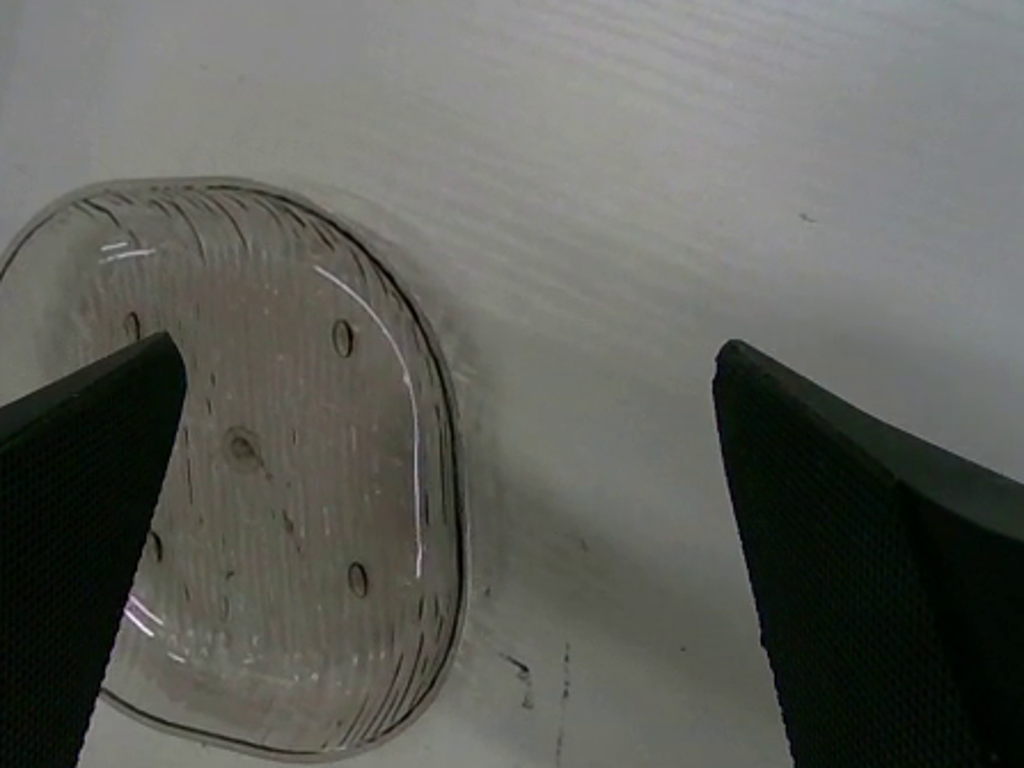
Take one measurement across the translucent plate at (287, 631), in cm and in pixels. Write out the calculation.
Physical span ≈ 15.3 cm
Edges: (127, 185), (367, 745)
Apparent span = √((367 - 127)² + (745 - 185)²) = 609 px
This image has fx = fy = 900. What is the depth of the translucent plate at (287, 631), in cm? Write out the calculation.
Distance from the camera = focal length · physical span / apparent span = 900 · 15.3 / 609 = 22.6 cm
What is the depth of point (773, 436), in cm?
12.0
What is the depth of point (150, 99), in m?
0.235
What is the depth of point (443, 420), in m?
0.215
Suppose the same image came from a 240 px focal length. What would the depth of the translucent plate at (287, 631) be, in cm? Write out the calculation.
Distance from the camera = focal length · physical span / apparent span = 240 · 15.3 / 609 = 6.0 cm
